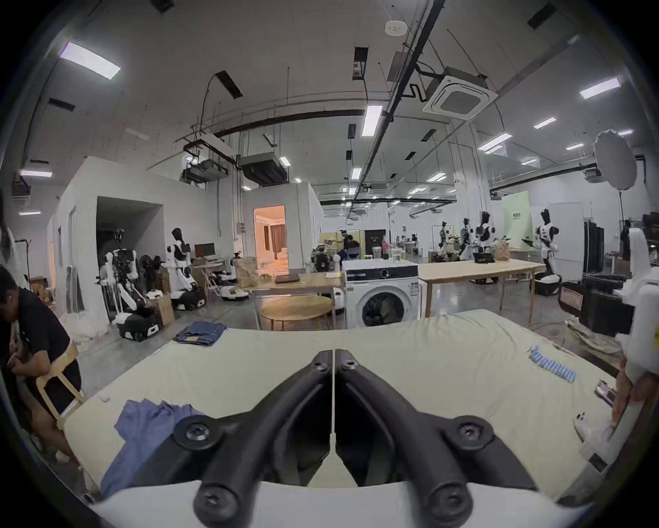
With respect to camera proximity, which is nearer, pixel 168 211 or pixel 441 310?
pixel 441 310

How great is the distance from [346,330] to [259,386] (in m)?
0.587

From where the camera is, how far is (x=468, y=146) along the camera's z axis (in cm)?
486.8

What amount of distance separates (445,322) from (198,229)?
606.3 cm

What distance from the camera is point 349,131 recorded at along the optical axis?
20.506ft

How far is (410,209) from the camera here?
7580 millimetres

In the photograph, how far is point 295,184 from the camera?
20.204 feet

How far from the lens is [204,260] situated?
4506mm

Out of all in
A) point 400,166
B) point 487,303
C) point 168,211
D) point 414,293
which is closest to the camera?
point 414,293

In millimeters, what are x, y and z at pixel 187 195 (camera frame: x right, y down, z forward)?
(-4006, -1940, 4342)

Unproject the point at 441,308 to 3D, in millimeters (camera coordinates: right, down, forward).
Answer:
(1726, 677, 2663)

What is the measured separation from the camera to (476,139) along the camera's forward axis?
4.716 metres

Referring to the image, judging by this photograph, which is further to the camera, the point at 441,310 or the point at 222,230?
the point at 222,230

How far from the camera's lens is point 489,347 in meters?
0.631

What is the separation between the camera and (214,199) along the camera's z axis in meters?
5.425

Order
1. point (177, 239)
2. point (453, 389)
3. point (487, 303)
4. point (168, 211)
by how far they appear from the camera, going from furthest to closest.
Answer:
point (168, 211) → point (177, 239) → point (487, 303) → point (453, 389)

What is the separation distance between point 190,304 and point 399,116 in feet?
25.449

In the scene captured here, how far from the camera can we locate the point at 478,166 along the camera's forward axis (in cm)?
488.3

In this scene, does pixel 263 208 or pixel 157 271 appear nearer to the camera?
pixel 157 271

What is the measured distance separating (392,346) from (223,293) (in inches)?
147.45

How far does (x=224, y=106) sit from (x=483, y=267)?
6710mm

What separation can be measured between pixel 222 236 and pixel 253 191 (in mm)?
1864

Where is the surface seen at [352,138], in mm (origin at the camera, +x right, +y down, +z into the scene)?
(889, -4991, 6696)
